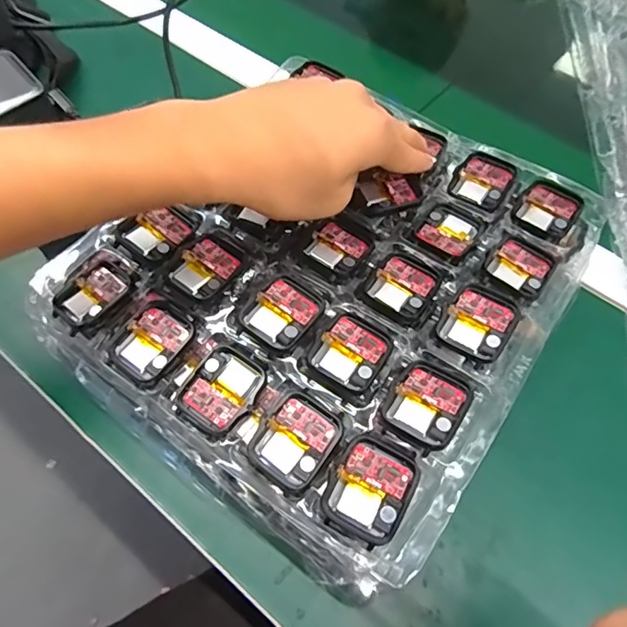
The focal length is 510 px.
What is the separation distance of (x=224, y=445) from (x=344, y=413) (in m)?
0.06

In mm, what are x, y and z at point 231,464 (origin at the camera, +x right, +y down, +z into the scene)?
(-40, 75, 251)

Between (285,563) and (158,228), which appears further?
(158,228)

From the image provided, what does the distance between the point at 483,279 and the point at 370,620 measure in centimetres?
19.8

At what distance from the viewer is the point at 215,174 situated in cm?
24.7

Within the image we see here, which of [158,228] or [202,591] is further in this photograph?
[202,591]

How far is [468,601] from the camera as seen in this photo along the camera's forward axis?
267 millimetres

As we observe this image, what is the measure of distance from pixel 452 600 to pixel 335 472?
0.333ft

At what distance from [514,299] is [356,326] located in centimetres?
9.2

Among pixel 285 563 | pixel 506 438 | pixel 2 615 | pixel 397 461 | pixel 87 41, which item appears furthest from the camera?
pixel 2 615

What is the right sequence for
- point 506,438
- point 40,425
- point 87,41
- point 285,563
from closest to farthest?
point 285,563 → point 506,438 → point 87,41 → point 40,425

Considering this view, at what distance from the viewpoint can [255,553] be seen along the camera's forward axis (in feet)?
0.91

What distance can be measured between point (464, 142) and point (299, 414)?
0.23 m

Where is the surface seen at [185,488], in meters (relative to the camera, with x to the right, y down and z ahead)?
(-0.072, 0.099, 0.285)

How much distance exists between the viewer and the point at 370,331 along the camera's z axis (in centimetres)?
28.1

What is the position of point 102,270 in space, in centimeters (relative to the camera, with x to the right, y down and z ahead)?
(-12.9, -2.6, 30.8)

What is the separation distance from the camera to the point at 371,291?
11.73 inches

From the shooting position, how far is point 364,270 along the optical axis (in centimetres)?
30.4

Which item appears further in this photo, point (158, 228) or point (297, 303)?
point (158, 228)

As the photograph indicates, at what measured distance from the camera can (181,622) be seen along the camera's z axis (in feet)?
1.15

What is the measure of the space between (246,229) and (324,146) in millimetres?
80

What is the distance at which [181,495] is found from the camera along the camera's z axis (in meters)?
0.29

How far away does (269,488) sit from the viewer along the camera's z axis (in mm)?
252
